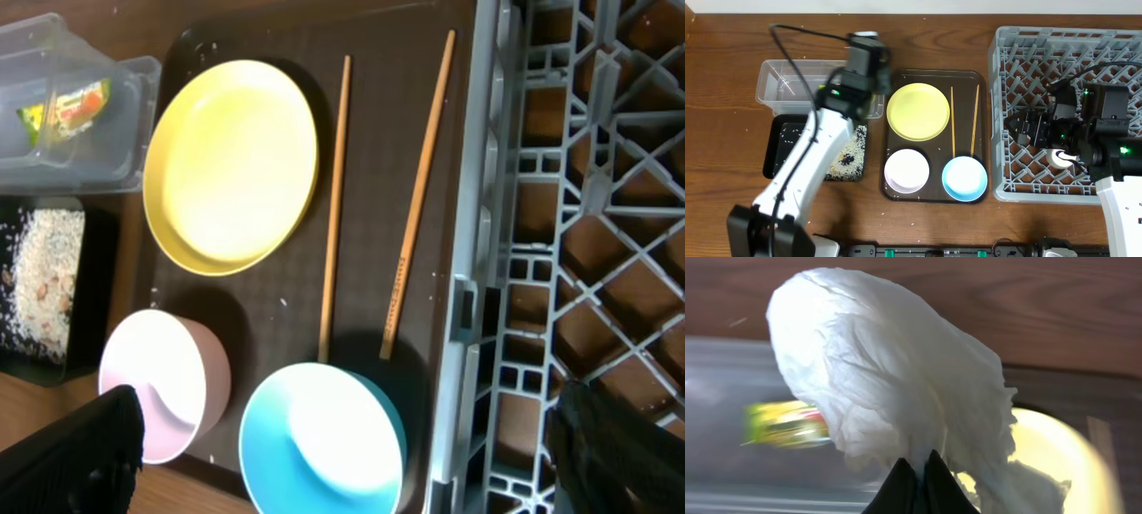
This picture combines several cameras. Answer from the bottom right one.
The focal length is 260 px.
how far do I still have to push forward to be even with the green-and-orange wrapper at pixel [784, 425]
a. 0.160 meters
b. 0.261 meters
a
What's the horizontal offset of the green-and-orange wrapper at pixel [784, 425] from the tool tip in this view?
a. 0.148 meters to the left
b. 0.148 meters to the right
a
